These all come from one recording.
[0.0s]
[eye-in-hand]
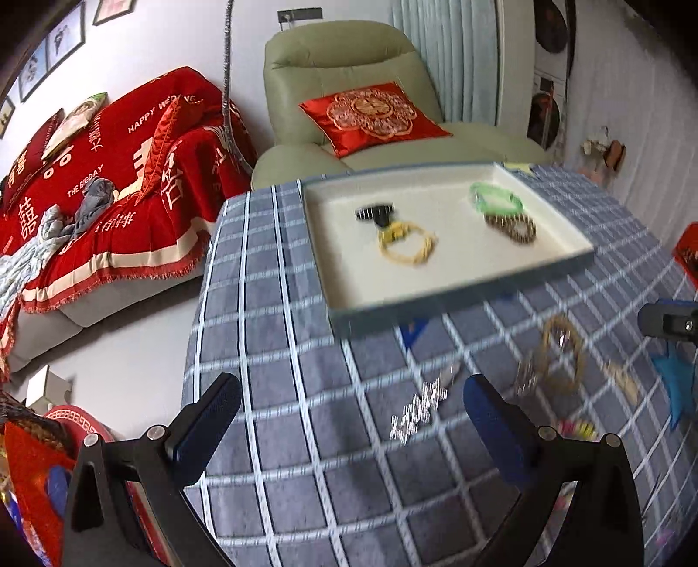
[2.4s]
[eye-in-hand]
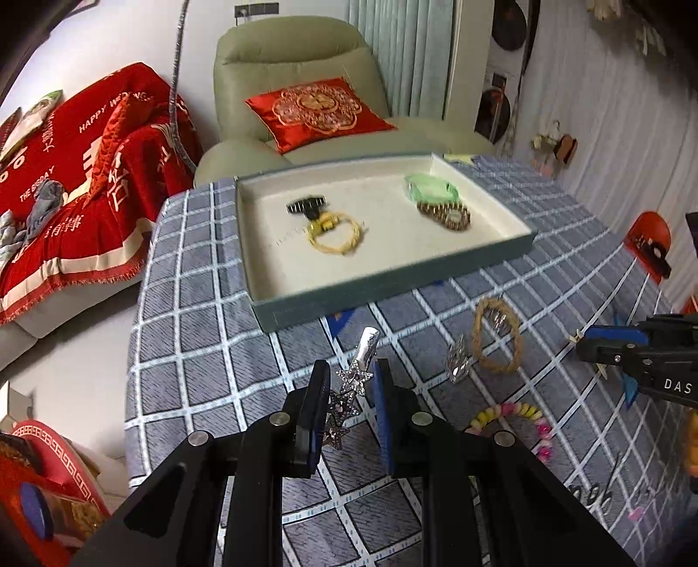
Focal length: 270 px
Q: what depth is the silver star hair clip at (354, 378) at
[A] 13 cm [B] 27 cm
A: [A]
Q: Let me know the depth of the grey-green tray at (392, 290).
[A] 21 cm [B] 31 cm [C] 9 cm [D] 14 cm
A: [A]
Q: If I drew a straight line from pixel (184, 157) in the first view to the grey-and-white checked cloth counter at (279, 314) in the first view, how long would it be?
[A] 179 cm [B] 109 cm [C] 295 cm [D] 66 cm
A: [D]
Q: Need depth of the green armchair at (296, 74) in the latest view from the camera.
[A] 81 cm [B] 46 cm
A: [A]
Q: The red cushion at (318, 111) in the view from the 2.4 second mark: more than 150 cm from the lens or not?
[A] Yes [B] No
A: [B]
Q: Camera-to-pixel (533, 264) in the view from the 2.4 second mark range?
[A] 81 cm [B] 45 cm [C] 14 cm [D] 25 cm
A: [D]
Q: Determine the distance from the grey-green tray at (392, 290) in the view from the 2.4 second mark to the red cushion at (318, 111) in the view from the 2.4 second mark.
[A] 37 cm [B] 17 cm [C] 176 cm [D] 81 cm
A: [D]
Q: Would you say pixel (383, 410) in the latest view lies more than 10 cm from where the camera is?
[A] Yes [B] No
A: [B]
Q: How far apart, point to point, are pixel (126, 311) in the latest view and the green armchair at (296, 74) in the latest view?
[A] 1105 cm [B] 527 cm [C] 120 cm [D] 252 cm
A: [C]
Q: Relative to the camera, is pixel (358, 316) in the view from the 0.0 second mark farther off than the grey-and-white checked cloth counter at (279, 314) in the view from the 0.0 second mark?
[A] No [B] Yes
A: [A]
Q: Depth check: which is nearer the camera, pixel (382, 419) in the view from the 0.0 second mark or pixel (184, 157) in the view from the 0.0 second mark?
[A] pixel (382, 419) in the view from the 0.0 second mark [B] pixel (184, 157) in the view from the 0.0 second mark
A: [A]
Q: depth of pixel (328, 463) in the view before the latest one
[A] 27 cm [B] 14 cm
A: [B]
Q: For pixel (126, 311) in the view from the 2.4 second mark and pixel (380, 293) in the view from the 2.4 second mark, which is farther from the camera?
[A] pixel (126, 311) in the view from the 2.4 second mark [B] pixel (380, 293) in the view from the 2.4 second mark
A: [A]
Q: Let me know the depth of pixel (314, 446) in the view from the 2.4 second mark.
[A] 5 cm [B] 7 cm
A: [B]
